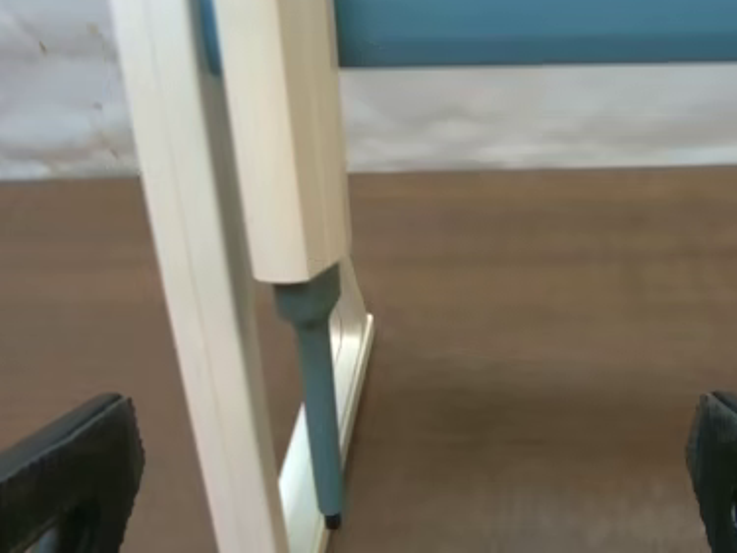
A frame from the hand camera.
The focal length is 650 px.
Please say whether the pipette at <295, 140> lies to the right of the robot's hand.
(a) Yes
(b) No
(b) No
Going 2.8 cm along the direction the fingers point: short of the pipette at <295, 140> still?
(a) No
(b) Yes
(b) Yes
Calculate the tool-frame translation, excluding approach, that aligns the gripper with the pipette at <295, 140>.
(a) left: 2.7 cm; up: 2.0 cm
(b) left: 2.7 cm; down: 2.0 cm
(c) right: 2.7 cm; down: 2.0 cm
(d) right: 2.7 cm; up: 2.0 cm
(a) left: 2.7 cm; up: 2.0 cm
